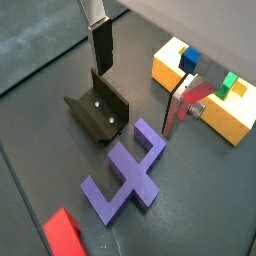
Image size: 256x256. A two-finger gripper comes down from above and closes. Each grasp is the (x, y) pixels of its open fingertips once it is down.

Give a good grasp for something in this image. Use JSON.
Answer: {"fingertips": [[134, 209], [137, 160]]}

